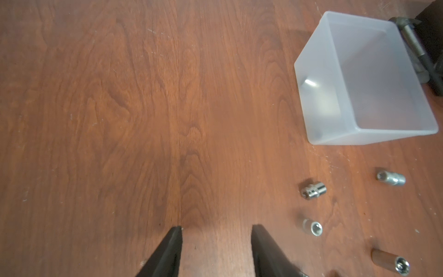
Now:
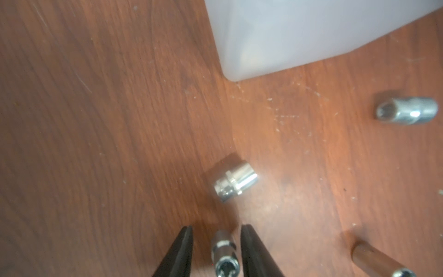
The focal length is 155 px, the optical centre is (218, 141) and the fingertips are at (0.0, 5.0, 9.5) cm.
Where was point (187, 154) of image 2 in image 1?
[288, 172]
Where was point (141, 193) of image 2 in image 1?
[265, 186]
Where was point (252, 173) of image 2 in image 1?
[324, 187]
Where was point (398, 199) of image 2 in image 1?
[393, 227]
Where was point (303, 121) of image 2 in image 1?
[342, 171]
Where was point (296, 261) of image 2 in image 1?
[340, 250]
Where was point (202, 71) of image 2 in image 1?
[297, 136]
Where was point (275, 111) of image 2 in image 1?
[329, 163]
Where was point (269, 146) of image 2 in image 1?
[326, 179]
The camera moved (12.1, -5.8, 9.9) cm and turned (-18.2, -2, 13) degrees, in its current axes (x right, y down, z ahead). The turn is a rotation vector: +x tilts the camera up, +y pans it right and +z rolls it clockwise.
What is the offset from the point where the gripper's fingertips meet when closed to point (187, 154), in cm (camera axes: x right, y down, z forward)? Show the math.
Match in image 1: (288, 172)
Lens distortion: small
Corrected for the turn = (288, 172) rotated by (18.2, 2, -13) degrees = (295, 105)
Disparity in x = 295 - 187 = 108 px
Pixels from centre = 295 - 218 = 77 px
Depth = (focal length * move right - pixels from centre * move ahead) / disparity = (155 * 12.1 - 77 * 9.9) / 108 = (1875.5 - 762.3) / 108 = 1113.2 / 108 = 10.3 cm
Right of the camera = (x - centre x) * depth / focal length = (187 - 218) * 10.3 / 155 = -2.1 cm
Down from the camera = (y - centre y) * depth / focal length = (154 - 141) * 10.3 / 155 = 0.9 cm
Offset = (right, down, depth) - fingertips = (-2.1, 0.9, 10.3) - (0.0, 5.0, 9.5) = (-2.1, -4.1, 0.8) cm
Between the fingers? no
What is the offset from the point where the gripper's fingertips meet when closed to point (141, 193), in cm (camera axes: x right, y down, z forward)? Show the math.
Match in image 1: (265, 186)
Lens distortion: small
Corrected for the turn = (265, 186) rotated by (18.2, 2, -13) degrees = (273, 124)
Disparity in x = 273 - 141 = 132 px
Pixels from centre = 273 - 218 = 55 px
Depth = (focal length * move right - pixels from centre * move ahead) / disparity = (155 * 12.1 - 55 * 9.9) / 132 = (1875.5 - 544.5) / 132 = 1331 / 132 = 10.1 cm
Right of the camera: about -5.0 cm
Down from the camera: about 3.2 cm
Offset = (right, down, depth) - fingertips = (-5.0, 3.2, 10.1) - (0.0, 5.0, 9.5) = (-5.0, -1.8, 0.6) cm
Between the fingers? no
